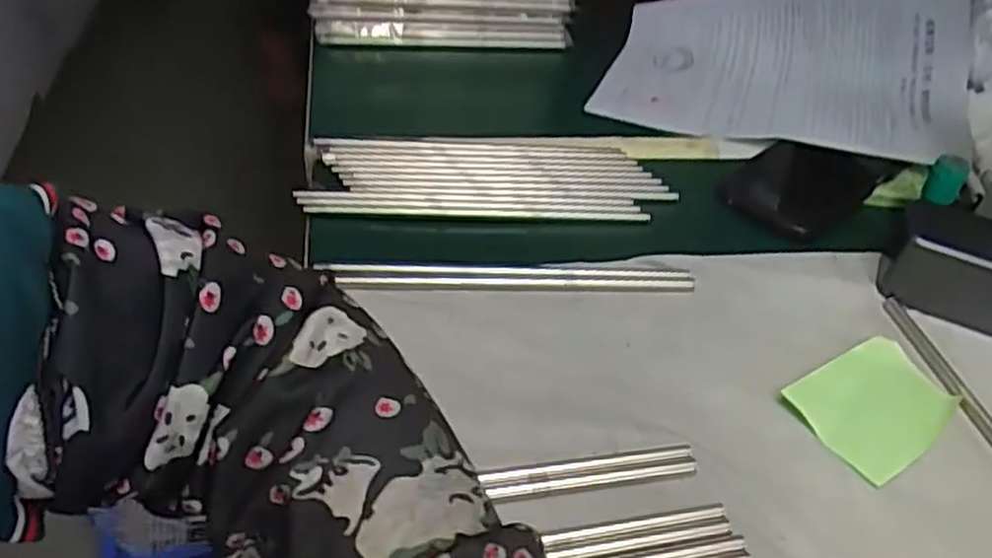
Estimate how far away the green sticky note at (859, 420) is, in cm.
41.2
